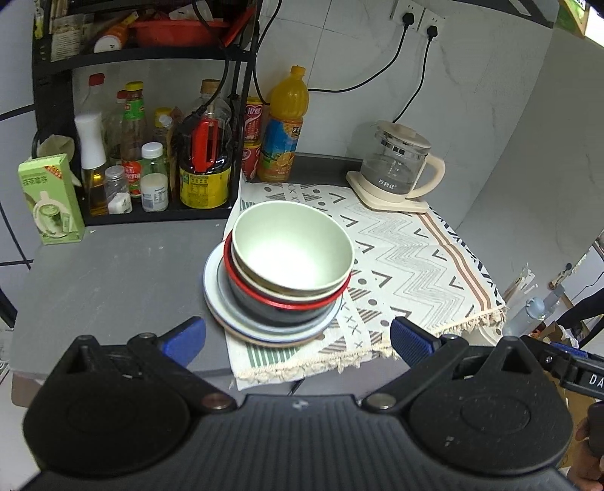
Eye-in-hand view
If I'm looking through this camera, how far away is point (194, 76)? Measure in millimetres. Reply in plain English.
The camera sees point (194, 76) at a depth of 493 millimetres.

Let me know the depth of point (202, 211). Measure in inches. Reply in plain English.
The camera sees point (202, 211) at a depth of 20.5 inches.

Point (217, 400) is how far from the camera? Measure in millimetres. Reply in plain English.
The distance from the camera to point (217, 400) is 60 millimetres.

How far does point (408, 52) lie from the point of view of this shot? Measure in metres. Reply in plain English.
The z-distance from the camera to point (408, 52) is 0.579 metres.

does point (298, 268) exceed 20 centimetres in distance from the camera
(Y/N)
Y

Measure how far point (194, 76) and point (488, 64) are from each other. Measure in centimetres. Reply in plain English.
The estimated distance from point (488, 64) to point (194, 76) is 93.2 centimetres.

